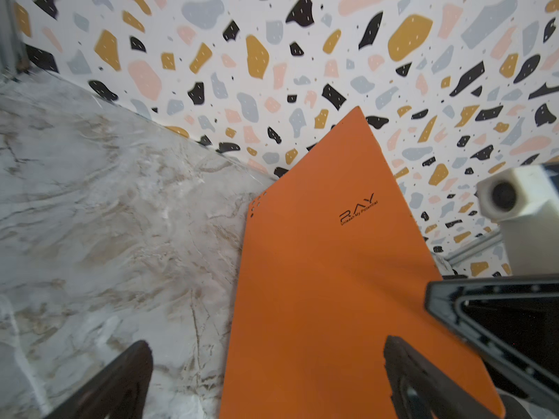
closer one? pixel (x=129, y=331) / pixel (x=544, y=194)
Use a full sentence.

Of pixel (x=129, y=331) and pixel (x=544, y=194), the lower depth value goes to pixel (x=544, y=194).

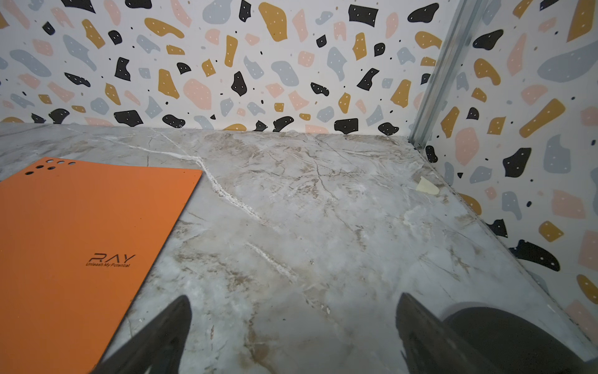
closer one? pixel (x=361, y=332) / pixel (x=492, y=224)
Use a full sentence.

Of pixel (x=361, y=332) and pixel (x=492, y=224), the lower depth value goes to pixel (x=361, y=332).

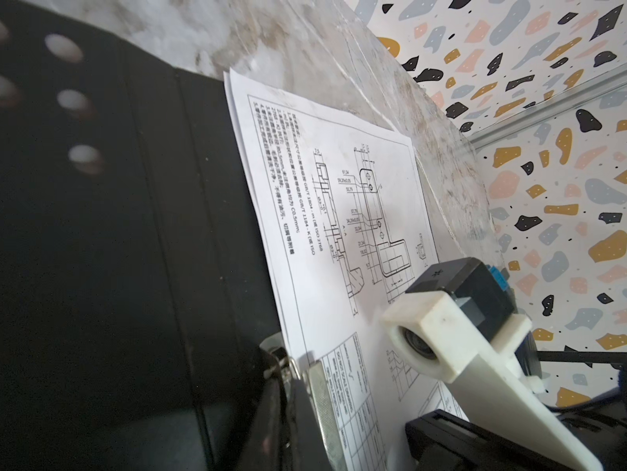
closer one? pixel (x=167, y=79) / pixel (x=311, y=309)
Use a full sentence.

Of pixel (x=167, y=79) and pixel (x=311, y=309), the lower depth value goes to pixel (x=167, y=79).

